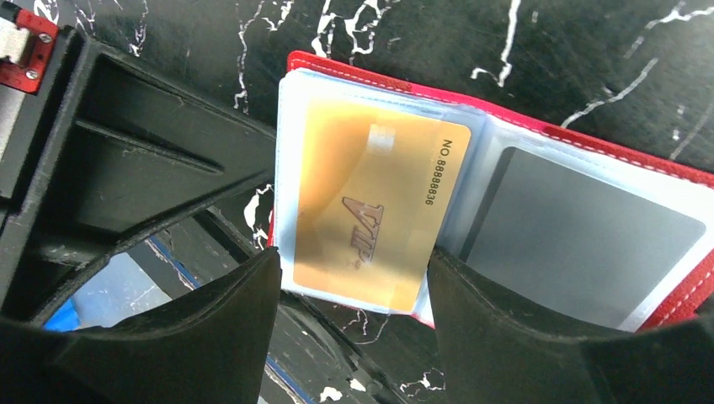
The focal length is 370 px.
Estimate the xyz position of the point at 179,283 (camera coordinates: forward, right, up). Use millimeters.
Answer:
(299, -147, -64)

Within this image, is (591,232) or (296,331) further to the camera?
(296,331)

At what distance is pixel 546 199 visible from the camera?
12.0cm

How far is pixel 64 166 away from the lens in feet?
0.36

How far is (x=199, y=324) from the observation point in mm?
73

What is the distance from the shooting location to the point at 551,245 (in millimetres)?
125

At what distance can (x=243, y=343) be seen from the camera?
0.10 metres

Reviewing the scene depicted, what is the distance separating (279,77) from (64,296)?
112 mm

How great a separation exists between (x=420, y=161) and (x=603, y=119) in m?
0.05

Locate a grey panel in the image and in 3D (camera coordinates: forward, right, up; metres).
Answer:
[580, 241], at (0.119, 0.073, -0.012)

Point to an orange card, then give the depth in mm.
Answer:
[370, 210], 134 mm

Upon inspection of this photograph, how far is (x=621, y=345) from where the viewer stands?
0.137ft

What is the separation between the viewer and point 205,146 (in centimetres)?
13.3

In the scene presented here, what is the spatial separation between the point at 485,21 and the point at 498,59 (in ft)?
0.04

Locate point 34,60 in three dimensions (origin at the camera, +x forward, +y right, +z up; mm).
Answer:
(94, -84, 38)

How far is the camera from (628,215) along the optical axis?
109 mm

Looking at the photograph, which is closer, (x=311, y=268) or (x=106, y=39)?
(x=311, y=268)

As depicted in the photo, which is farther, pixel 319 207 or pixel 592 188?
pixel 319 207
